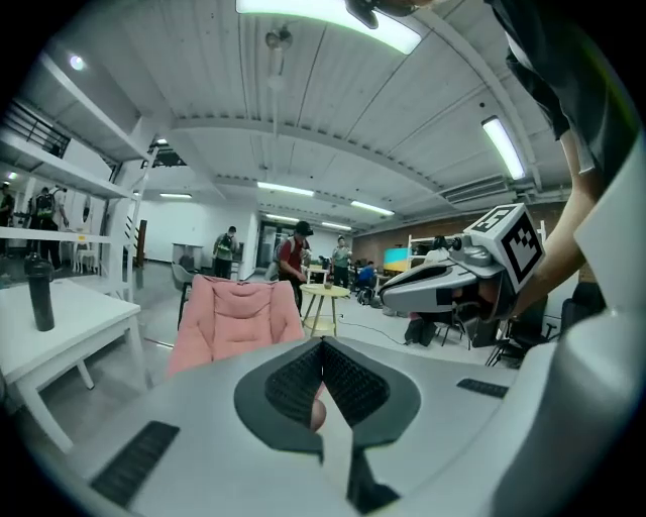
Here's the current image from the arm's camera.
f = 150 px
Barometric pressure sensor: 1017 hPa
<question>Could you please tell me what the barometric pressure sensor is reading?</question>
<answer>The barometric pressure sensor reads 1017 hPa.</answer>
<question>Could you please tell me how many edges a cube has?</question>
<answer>Twelve edges</answer>
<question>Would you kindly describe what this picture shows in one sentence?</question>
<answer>A wide-angle view from a gripper shows its dark jaws over a pale surface, with a pink chair, a white table, a person's arm beside a device bearing a black-and-white marker, and several people in a large, bright workshop-like room.</answer>
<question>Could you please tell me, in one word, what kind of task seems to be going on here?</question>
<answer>Grasping</answer>
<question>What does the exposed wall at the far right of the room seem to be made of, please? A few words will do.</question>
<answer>Brown brick, it seems</answer>
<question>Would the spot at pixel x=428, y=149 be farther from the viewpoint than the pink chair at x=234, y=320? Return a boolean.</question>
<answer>true</answer>
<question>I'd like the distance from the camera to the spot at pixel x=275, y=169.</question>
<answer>Approximately 9.7 ft.</answer>
